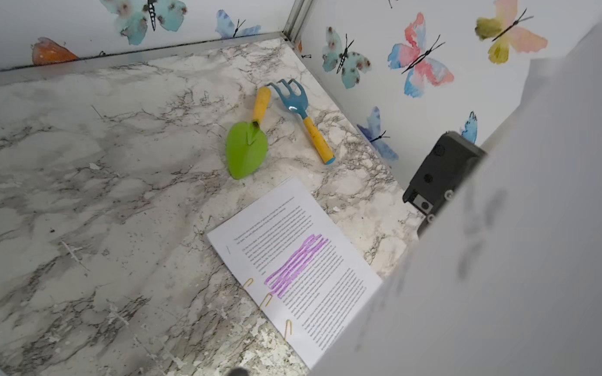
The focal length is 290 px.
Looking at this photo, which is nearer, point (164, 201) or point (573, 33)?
point (164, 201)

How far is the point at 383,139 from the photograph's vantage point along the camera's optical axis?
0.785 meters

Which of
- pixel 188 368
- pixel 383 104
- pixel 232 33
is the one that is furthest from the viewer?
pixel 383 104

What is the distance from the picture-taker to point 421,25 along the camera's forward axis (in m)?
0.628

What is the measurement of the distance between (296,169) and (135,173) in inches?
10.54

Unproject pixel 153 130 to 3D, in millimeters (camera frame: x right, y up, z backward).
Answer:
(-228, 80, -480)

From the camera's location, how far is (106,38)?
0.517m

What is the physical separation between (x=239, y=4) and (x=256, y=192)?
1.310ft

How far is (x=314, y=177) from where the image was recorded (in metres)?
0.589

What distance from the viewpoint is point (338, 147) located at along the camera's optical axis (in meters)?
0.667

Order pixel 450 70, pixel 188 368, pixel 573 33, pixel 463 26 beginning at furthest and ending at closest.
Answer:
pixel 450 70, pixel 463 26, pixel 573 33, pixel 188 368

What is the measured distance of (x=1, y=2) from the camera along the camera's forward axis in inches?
15.76

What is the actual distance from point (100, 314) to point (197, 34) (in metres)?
0.521

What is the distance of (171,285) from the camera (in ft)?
1.249

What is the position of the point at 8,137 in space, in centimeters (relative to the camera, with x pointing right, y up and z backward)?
(-35.6, 5.5, -38.7)

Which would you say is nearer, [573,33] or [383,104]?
[573,33]

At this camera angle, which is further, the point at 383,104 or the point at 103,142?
the point at 383,104

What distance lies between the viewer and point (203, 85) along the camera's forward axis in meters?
0.576

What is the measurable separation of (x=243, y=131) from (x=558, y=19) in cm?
56.0

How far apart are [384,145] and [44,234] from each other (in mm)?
698

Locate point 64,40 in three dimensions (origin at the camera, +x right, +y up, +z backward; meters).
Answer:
(-0.347, 0.201, -0.476)

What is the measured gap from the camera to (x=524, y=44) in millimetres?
528

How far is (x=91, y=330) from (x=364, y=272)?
1.334 feet
